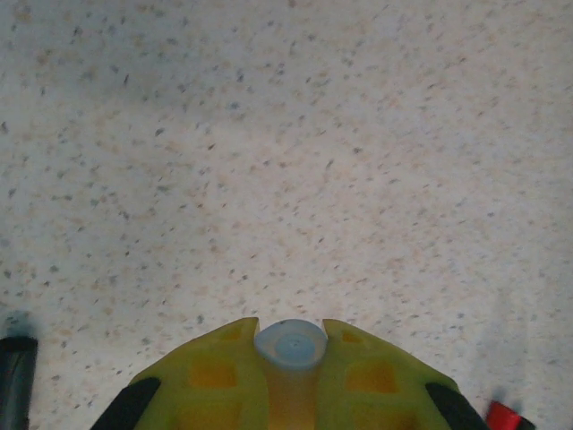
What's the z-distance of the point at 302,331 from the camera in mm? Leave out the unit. 82
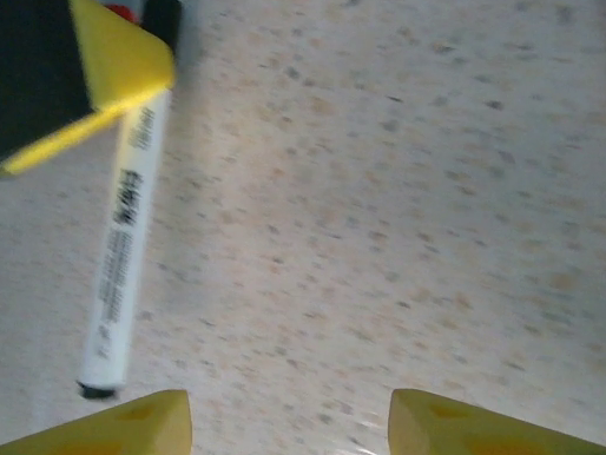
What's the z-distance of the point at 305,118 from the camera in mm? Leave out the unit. 149
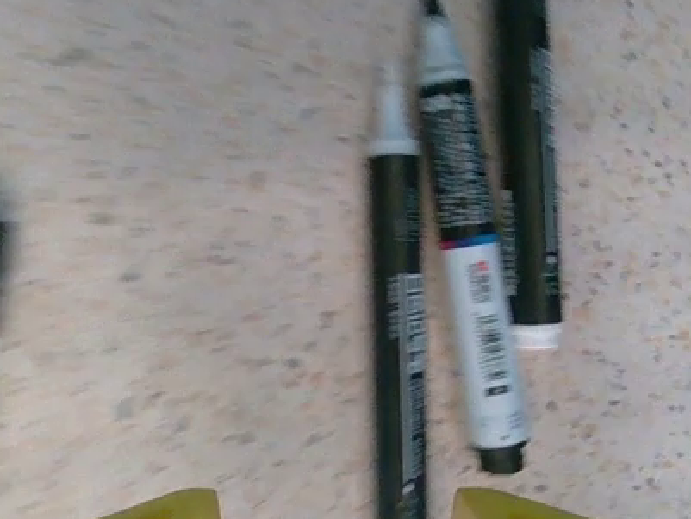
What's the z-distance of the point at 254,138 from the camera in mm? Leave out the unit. 187
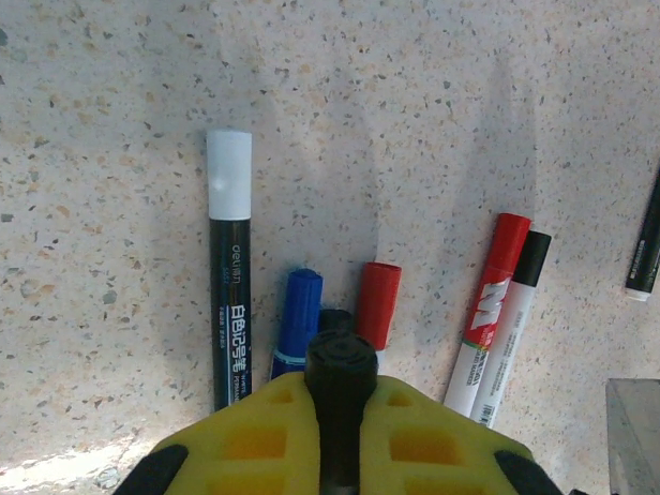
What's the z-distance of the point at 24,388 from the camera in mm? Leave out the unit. 138
